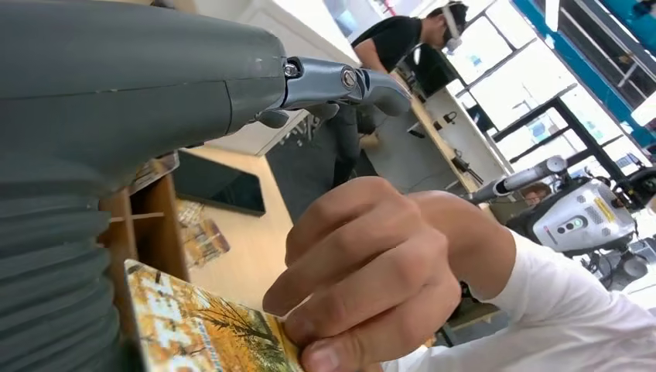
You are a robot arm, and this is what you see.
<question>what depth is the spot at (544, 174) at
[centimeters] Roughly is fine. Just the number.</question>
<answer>159</answer>
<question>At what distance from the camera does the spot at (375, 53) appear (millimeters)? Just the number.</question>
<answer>1769</answer>
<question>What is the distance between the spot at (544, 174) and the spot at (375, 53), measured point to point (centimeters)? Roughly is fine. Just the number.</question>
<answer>104</answer>
